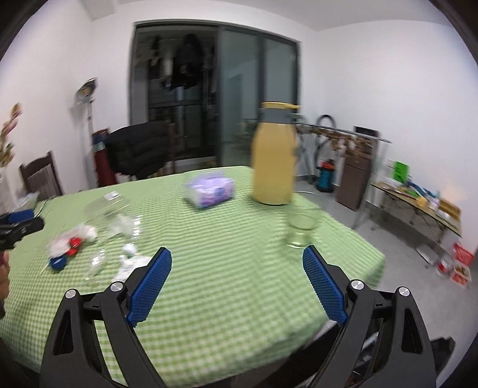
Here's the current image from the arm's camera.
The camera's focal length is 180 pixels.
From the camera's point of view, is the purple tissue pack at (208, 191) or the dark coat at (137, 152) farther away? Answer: The dark coat
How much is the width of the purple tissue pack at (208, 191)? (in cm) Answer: 14.7 centimetres
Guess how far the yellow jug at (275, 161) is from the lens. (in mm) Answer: 519 millimetres
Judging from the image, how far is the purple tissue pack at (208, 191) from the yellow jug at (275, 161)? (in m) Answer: 0.211 metres
